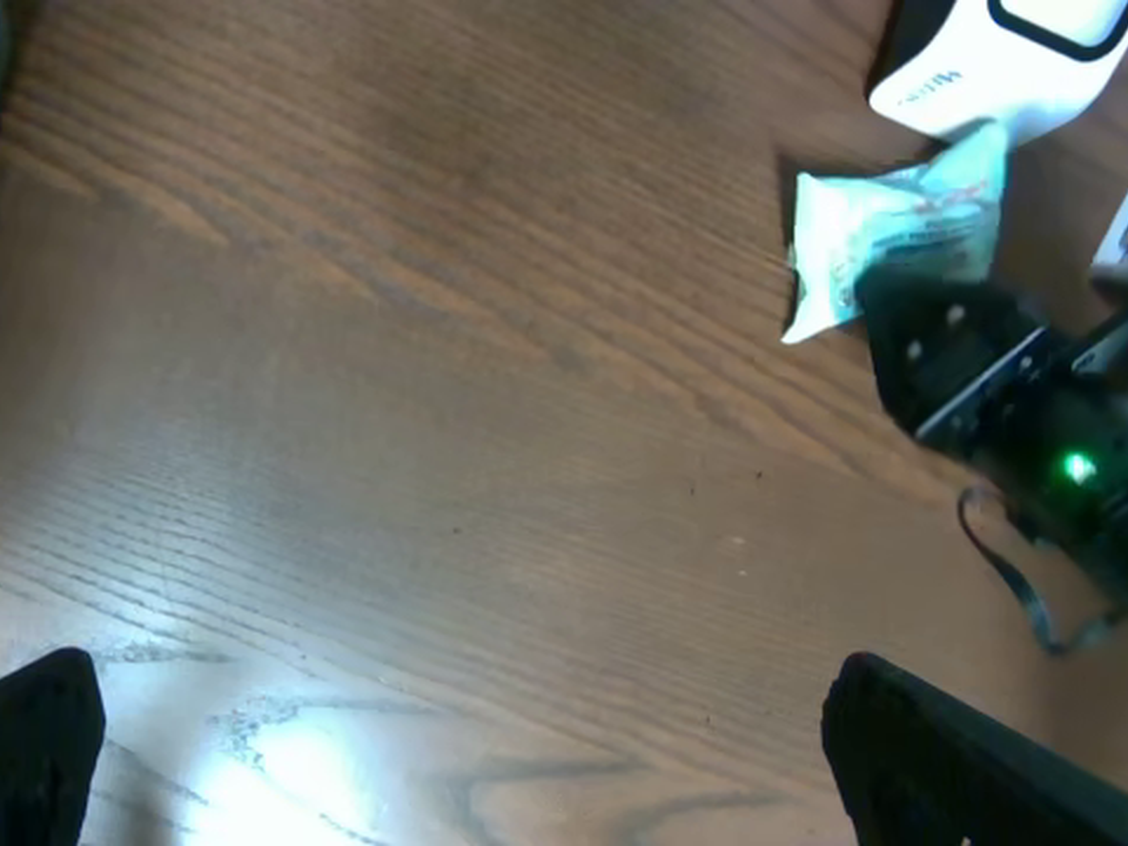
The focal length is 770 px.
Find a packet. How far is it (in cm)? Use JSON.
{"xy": [889, 236], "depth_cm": 38.7}
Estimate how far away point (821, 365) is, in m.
0.409
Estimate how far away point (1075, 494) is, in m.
0.277
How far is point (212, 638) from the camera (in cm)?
36.0
